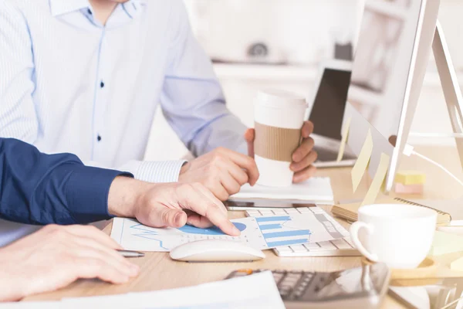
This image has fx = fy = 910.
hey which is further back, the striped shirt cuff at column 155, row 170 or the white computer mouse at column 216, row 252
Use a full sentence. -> Comparing the striped shirt cuff at column 155, row 170 with the white computer mouse at column 216, row 252, the object at greater depth is the striped shirt cuff.
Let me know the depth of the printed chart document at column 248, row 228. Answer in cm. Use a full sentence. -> The depth of the printed chart document at column 248, row 228 is 115.8 cm.
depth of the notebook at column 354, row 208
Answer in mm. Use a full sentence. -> The distance between the lens and the notebook at column 354, row 208 is 1230 mm.
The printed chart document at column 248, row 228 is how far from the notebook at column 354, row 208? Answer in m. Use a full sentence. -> The Euclidean distance from the notebook at column 354, row 208 to the printed chart document at column 248, row 228 measures 0.163 m.
